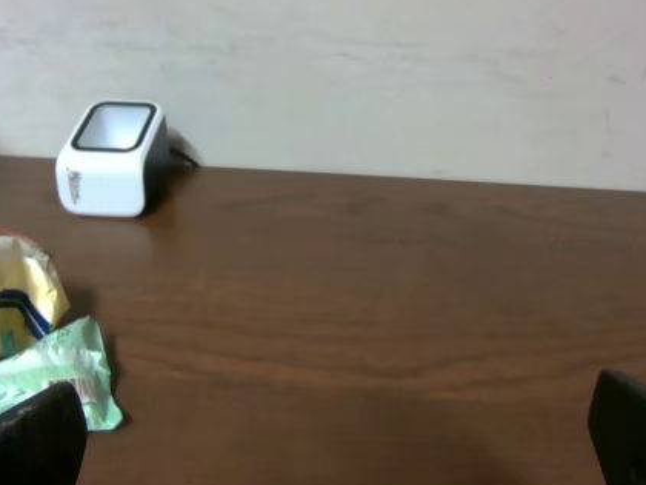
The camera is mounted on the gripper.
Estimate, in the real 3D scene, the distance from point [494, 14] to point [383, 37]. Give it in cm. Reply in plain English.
Straight line: 11.4 cm.
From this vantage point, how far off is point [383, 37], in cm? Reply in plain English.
Point [383, 37] sits about 52.4 cm away.
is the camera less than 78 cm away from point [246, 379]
Yep
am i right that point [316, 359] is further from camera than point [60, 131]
Nope
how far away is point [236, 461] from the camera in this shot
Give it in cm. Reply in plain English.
Roughly 27.0 cm from the viewpoint.
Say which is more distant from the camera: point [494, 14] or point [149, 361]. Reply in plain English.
That's point [494, 14].
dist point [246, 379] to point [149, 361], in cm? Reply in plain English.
I'd say 6.8 cm.
